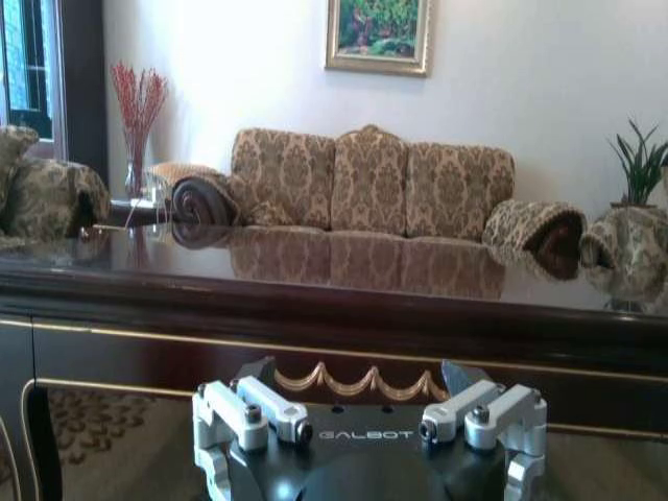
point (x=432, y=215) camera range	237.8cm
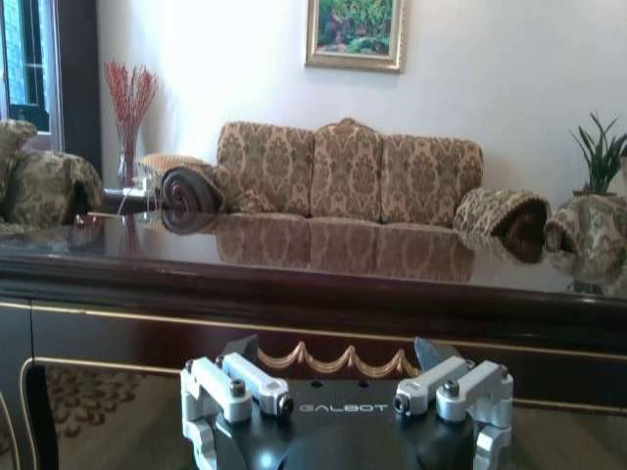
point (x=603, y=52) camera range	257.2cm
